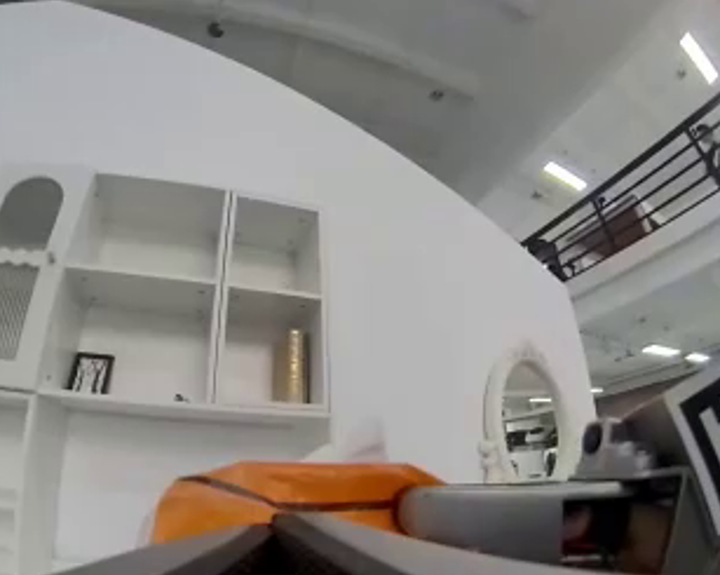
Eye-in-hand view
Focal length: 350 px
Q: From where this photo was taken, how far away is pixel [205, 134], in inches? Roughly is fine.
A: Its depth is about 53 in.
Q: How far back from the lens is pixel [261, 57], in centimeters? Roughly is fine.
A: 373 cm.
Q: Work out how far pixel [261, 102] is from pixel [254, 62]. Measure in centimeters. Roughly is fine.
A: Looks like 282 cm.
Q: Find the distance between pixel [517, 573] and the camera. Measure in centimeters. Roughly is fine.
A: Pixel [517, 573] sits about 6 cm away.
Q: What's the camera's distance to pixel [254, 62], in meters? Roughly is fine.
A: Roughly 3.74 m.
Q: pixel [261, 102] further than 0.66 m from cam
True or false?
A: true
